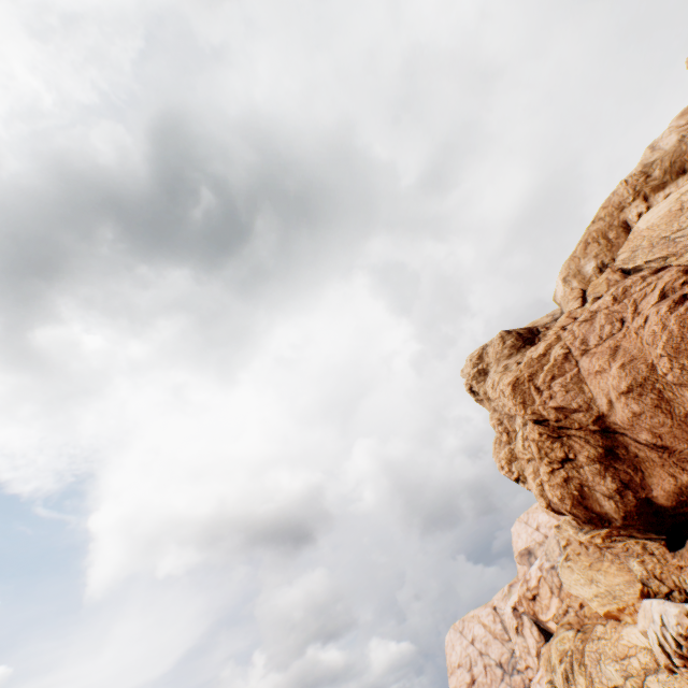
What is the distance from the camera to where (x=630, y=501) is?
66.5ft

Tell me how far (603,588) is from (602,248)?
6359cm

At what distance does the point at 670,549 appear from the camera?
21344mm

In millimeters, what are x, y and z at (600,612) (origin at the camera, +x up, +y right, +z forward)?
(-47220, 45138, 60562)

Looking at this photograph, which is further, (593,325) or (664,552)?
(664,552)

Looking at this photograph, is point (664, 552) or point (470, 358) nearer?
point (470, 358)

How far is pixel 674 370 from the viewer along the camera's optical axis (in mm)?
17422

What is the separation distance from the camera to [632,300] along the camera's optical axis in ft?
66.7

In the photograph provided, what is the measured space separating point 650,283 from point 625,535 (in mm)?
54149

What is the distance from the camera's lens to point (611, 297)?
21.3 meters

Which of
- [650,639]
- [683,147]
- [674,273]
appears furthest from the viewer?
[650,639]

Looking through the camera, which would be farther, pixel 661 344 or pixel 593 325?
pixel 593 325

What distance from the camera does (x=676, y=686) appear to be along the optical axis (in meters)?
48.1

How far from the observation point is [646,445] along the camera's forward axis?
19.2 metres

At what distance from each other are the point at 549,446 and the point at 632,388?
268 inches

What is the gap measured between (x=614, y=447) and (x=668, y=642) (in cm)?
5207

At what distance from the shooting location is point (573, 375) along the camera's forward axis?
22188 mm

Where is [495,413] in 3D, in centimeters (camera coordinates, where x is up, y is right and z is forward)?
(-645, 1404, 3198)

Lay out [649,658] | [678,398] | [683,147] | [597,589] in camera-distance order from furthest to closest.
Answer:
1. [597,589]
2. [649,658]
3. [683,147]
4. [678,398]

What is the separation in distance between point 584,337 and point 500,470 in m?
13.8

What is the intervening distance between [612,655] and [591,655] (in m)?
3.75

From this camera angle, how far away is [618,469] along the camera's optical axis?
67.5ft

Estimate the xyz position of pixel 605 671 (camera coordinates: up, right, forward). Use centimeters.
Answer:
(-5358, 4285, 5631)
